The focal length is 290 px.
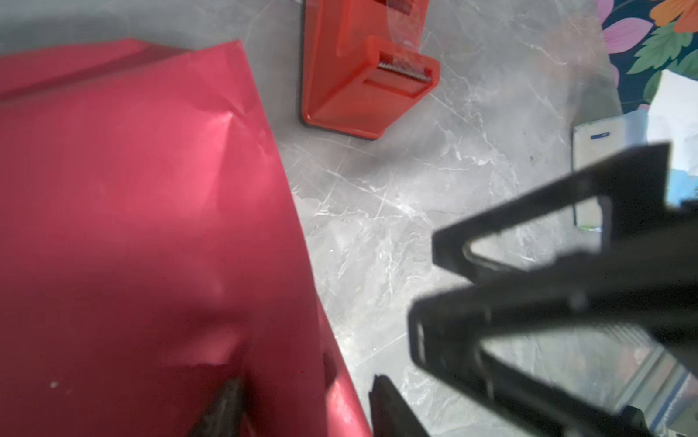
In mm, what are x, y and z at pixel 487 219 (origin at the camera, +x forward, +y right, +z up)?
(120, 52, -1)

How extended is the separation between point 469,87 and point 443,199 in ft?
0.31

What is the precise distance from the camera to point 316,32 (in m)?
0.16

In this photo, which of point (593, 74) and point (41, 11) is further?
point (593, 74)

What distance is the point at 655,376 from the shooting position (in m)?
0.39

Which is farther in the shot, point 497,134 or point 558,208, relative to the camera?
point 497,134

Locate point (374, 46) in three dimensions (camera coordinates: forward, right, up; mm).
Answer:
(129, 10, 68)

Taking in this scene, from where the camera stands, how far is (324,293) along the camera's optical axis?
0.18 metres

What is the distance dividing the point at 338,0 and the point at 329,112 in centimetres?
4.7

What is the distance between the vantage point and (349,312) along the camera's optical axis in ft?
0.62

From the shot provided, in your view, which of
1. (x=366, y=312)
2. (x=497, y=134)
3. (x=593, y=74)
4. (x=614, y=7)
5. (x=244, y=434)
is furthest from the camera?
(x=614, y=7)

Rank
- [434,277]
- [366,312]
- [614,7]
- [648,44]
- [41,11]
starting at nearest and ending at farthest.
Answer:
[41,11], [366,312], [434,277], [614,7], [648,44]

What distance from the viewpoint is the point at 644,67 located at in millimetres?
427

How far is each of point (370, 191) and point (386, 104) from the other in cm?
5.9

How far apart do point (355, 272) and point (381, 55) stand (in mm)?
117

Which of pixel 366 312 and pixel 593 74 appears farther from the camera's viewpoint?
pixel 593 74

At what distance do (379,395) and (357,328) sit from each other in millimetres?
105

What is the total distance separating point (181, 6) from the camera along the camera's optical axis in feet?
0.48

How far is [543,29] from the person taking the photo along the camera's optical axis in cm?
31.8

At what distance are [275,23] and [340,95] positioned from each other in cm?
6.8

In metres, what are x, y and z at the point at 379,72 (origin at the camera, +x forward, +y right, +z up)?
(0.134, 0.012, 0.060)

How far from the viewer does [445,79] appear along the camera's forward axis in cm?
24.5

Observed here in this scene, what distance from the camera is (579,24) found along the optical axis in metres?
0.35
